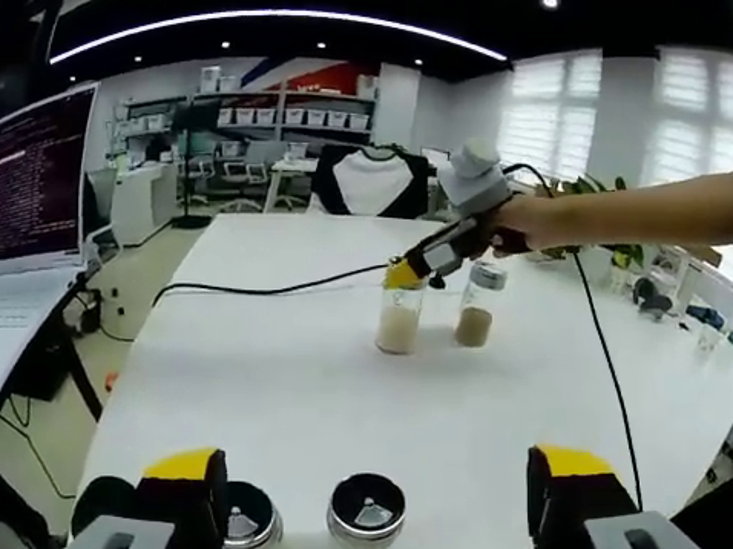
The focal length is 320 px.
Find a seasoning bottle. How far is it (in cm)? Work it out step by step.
Pixel: (402, 299)
Edge pixels: (381, 313), (417, 319)
Apparent span = sqrt((417 - 381)^2 + (319 - 313)^2) = 36 px
True span ≈ 4.9 cm
Depth = focal length * true span / apparent span = 320 * 4.9 / 36 = 43.6 cm
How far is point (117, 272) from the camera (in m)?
2.061
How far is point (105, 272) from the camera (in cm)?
202.1
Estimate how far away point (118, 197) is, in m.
2.234
